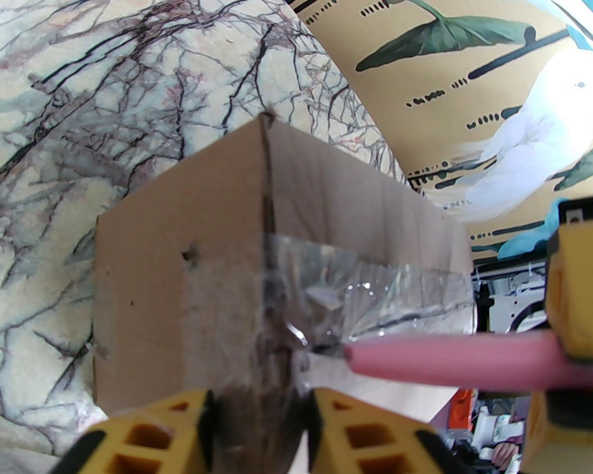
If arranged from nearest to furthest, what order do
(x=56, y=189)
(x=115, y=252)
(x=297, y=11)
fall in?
(x=115, y=252)
(x=56, y=189)
(x=297, y=11)

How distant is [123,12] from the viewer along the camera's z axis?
231mm

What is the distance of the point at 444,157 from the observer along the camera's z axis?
62.7 centimetres

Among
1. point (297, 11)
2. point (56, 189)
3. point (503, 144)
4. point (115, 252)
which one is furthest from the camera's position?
point (503, 144)

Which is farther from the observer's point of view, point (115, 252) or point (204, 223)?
point (115, 252)

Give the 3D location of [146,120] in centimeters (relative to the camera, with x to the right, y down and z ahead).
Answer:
(-11.8, -9.4, 24.1)

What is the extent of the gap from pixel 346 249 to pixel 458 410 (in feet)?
2.656

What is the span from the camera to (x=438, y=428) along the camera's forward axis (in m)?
0.623

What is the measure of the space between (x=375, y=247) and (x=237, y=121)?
9.69 inches

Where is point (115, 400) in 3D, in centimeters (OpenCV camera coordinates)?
(-9.4, 8.9, 14.6)

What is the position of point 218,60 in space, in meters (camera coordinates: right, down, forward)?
(-0.077, -0.185, 0.313)

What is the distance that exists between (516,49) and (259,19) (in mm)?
434

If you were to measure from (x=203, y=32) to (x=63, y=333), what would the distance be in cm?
31.7

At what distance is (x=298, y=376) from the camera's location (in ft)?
0.269

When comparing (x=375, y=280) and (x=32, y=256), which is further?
(x=32, y=256)

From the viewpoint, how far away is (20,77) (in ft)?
0.520

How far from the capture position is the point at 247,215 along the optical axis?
0.285ft

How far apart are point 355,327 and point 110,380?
14.0cm

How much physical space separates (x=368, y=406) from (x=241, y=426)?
33 millimetres

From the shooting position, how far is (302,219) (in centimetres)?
9.2

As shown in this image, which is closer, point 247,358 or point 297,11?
point 247,358

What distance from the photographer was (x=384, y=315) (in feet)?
0.383

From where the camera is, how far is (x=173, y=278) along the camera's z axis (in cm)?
10.9
